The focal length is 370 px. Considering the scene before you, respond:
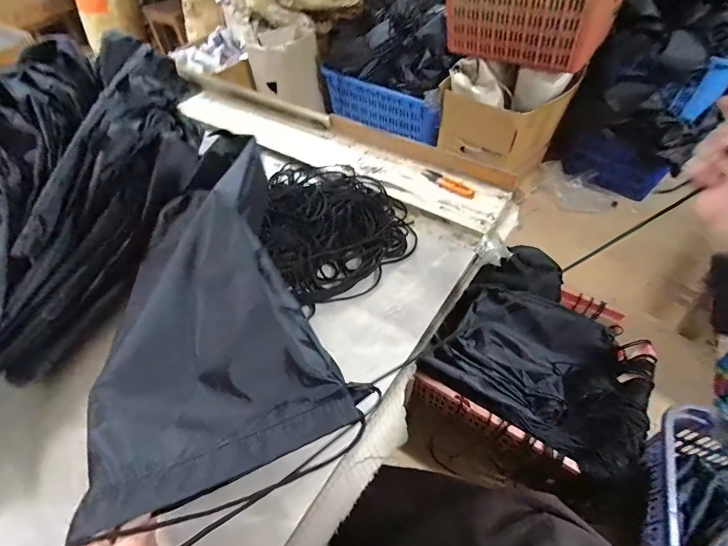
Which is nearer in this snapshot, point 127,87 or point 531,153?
point 127,87

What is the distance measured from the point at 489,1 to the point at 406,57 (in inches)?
15.95

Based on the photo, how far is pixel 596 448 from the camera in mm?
759

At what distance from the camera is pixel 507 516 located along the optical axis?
0.47 meters

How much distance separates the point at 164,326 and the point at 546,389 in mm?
858

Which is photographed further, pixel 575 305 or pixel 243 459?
pixel 575 305

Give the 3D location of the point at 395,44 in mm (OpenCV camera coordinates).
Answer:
(131, -950, 1536)

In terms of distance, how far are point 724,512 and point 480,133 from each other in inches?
48.09

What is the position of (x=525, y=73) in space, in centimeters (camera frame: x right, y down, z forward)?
(58.6, -72.4, 134.3)

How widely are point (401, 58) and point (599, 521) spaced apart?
66.06 inches

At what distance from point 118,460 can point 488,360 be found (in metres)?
0.75

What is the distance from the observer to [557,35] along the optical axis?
1.15 m

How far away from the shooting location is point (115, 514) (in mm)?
297

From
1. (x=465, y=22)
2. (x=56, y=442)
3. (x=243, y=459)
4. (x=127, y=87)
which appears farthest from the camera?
(x=465, y=22)

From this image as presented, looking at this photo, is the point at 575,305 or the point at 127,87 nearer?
the point at 127,87

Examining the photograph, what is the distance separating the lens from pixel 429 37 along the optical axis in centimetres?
151.1

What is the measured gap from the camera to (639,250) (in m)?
1.27

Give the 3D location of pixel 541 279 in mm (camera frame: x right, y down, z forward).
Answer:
(447, 16, 930)

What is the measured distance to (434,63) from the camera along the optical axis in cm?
154.1

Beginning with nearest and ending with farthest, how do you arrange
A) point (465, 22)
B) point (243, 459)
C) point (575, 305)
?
1. point (243, 459)
2. point (575, 305)
3. point (465, 22)

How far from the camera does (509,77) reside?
1355 millimetres

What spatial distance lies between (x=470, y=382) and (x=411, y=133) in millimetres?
1165

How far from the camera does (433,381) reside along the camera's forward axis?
852mm
